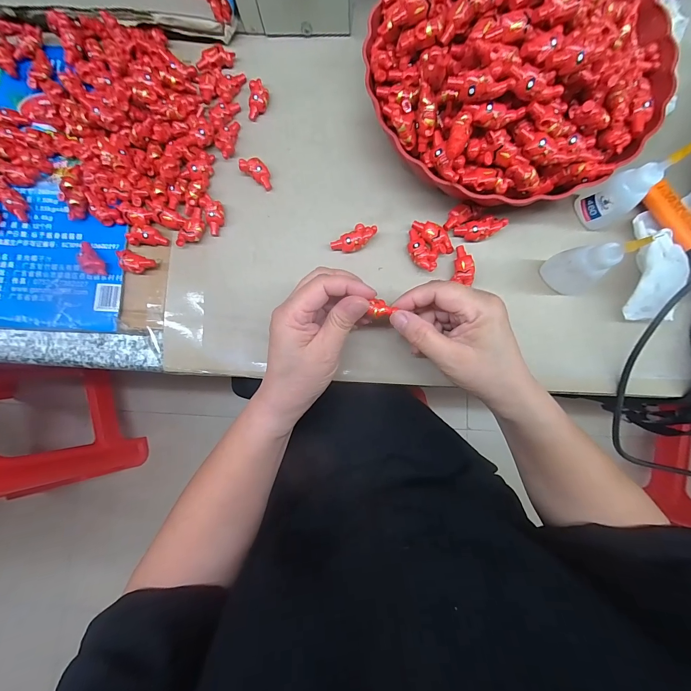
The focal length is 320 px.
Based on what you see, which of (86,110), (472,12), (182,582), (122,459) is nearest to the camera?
(472,12)

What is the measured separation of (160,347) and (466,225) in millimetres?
303

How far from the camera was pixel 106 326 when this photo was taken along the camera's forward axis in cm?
29.9

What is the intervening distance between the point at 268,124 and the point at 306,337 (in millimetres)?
235

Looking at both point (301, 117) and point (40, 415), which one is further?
point (40, 415)

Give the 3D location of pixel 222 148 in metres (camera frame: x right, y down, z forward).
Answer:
(-0.118, -0.188, 0.307)

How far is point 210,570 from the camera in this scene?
25.7cm

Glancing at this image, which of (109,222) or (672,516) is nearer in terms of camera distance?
(109,222)

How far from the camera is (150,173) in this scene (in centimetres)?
30.4

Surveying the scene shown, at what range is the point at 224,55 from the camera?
315 mm

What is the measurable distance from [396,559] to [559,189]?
31.2cm

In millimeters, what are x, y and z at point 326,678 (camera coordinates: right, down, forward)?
(-9, 166, 160)

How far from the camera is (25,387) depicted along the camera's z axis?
103.2cm

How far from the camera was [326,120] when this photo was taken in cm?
31.1

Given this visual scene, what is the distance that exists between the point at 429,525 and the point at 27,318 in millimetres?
398

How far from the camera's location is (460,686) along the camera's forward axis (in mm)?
144

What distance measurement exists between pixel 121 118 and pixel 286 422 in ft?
1.033

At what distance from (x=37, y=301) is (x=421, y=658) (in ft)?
1.337

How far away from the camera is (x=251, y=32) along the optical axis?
0.326 metres

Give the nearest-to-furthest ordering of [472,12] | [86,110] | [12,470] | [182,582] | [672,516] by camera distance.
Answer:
[472,12]
[182,582]
[86,110]
[12,470]
[672,516]

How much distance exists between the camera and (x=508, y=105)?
230 millimetres

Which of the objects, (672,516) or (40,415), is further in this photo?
(40,415)

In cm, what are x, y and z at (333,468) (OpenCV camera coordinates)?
(-1.2, 12.5, 32.6)
